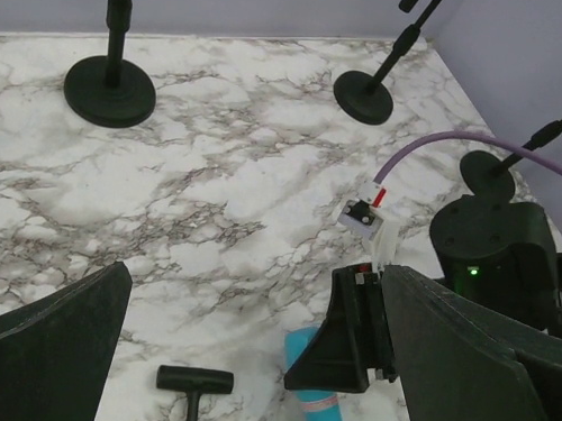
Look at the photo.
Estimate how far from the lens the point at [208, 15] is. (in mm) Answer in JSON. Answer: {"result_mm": 663}
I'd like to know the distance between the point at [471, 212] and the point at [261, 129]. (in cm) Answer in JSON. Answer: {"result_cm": 38.6}
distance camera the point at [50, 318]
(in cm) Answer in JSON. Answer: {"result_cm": 9.7}
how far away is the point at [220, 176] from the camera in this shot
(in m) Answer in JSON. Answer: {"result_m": 0.564}
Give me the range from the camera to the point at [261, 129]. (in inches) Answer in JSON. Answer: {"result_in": 24.9}
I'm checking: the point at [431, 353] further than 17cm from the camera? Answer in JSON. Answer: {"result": false}
